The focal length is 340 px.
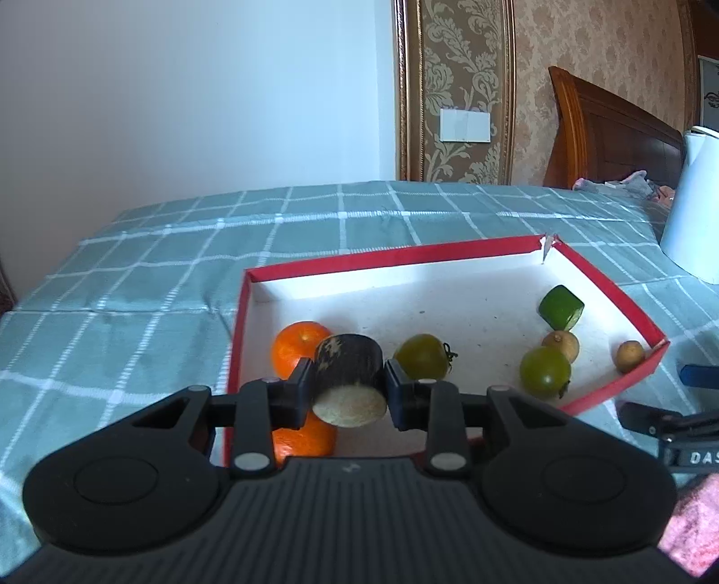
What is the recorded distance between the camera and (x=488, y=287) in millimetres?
298

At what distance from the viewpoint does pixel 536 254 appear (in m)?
0.326

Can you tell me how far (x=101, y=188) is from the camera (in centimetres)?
68.0

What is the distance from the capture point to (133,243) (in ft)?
1.412

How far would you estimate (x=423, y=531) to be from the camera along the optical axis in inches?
1.64

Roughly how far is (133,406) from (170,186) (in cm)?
72.2

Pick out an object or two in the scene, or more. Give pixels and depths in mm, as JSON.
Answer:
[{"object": "red tray", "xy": [449, 252], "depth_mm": 308}, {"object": "dark cucumber chunk", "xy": [348, 380], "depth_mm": 123}]

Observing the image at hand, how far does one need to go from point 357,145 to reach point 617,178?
1128mm

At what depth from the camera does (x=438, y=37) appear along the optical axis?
65.9 cm

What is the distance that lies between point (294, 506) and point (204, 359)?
8.36 inches

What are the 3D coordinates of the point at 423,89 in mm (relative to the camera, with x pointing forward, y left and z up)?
(722, -184, 485)

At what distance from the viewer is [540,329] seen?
9.68 inches

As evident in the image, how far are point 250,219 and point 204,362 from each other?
28.5 cm

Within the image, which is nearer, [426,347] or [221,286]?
[426,347]

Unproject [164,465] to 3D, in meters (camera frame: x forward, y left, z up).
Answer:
(0.053, 0.038, -0.037)

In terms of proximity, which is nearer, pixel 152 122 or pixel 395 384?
pixel 395 384

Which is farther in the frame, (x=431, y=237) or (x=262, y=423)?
(x=431, y=237)

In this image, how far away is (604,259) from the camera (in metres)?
0.350
